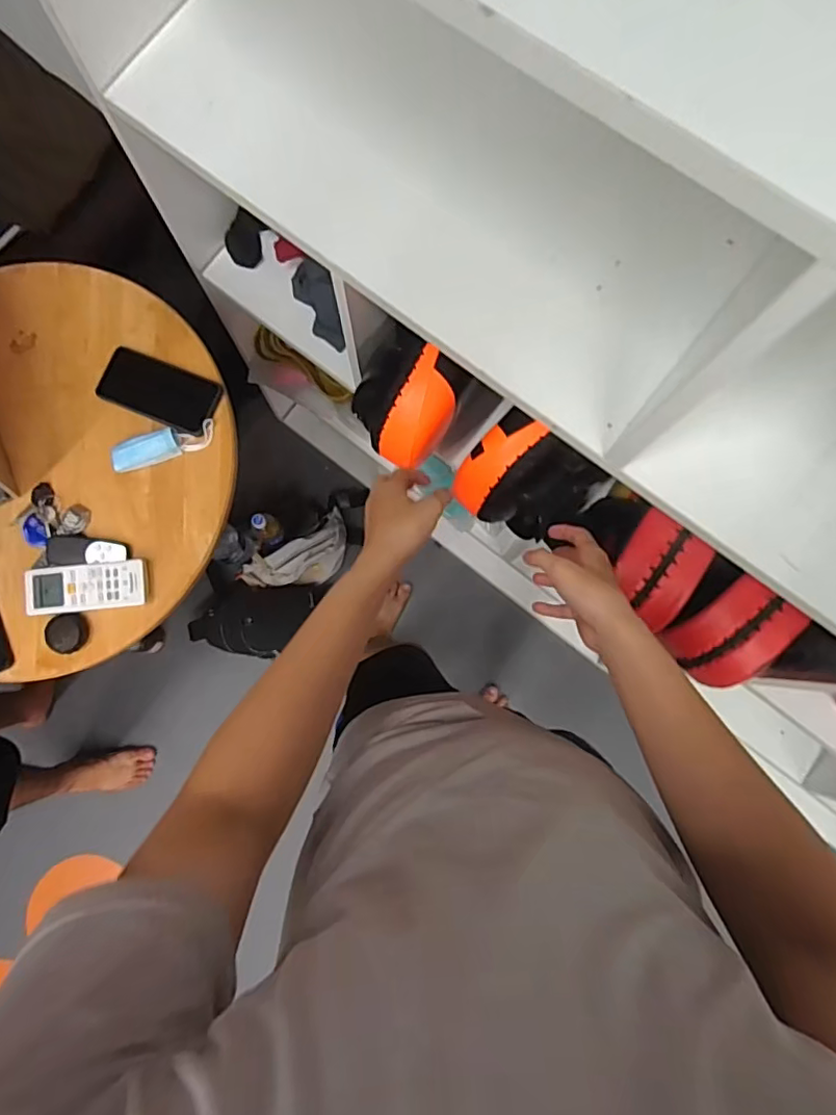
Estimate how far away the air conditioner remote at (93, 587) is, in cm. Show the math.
Edge pixels: (25, 594), (146, 582)
Physical size across the view ≈ 16.0 cm
Size in the image = √((146 − 25)² + (594 − 582)²) = 122 px
Focal length ≈ 590 px
Depth = focal length × physical size / size in the image = 590 × 16.0 / 122 = 77.4 cm
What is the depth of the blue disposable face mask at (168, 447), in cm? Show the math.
Edge pixels: (110, 461), (214, 430)
Physical size across the view ≈ 14.6 cm
Size in the image = √((214 − 110)² + (461 − 430)²) = 109 px
Depth = focal length × physical size / size in the image = 590 × 14.6 / 109 = 79.0 cm
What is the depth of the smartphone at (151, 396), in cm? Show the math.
Edge pixels: (105, 368), (215, 414)
Physical size across the view ≈ 16.2 cm
Size in the image = √((215 − 105)² + (414 − 368)²) = 119 px
Depth = focal length × physical size / size in the image = 590 × 16.2 / 119 = 80.3 cm
